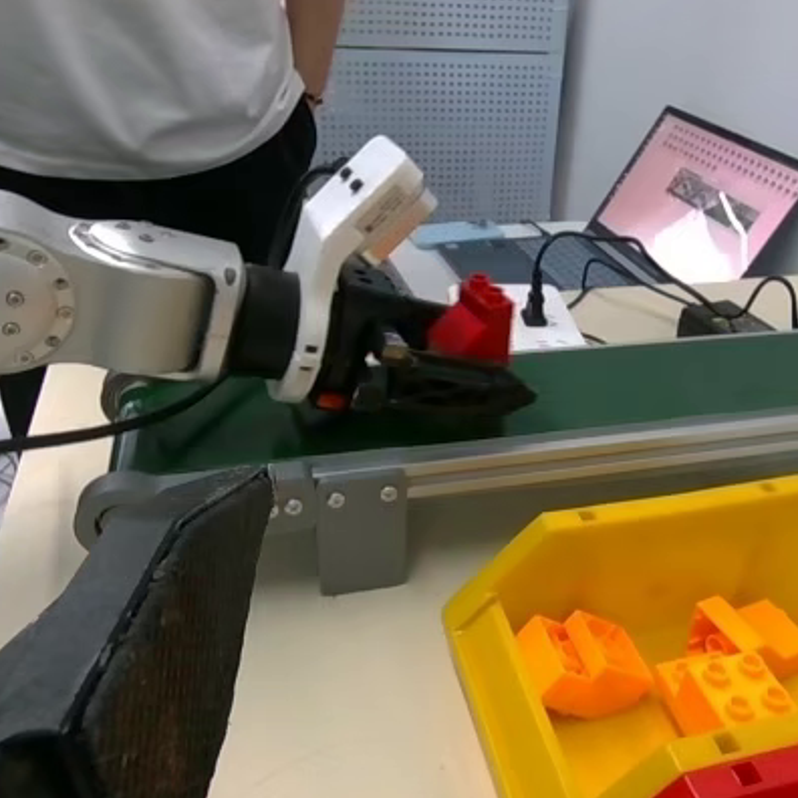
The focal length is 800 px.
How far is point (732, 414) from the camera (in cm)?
40.3
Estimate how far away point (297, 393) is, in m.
0.34
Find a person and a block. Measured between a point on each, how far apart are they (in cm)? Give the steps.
Person: pixel (115, 53), depth ≈ 79.3 cm
Block: pixel (478, 311), depth ≈ 36.6 cm
Difference across the image ≈ 48.0 cm
Depth difference = 79.3 - 36.6 = 42.7 cm
Distance = √(difference across the image² + depth difference²) = √(48.0² + 42.7²) = 64.2 cm
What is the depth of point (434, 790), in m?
0.30
